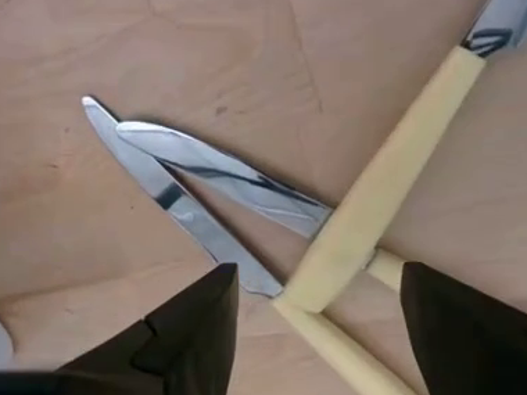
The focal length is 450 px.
The forward offset of the knife at (x=268, y=196) from the gripper's fingertips along the tool axis is 0.069 m.
The lateral offset of the knife at (x=268, y=196) from the gripper fingertips is 0.013 m left.
